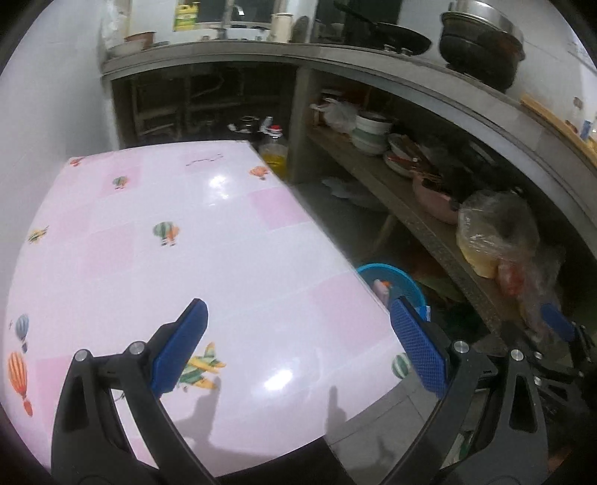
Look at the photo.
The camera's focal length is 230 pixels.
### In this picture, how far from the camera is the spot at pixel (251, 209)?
346 mm

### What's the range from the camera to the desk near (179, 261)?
256 mm

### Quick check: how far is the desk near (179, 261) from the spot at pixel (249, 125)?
1127 mm

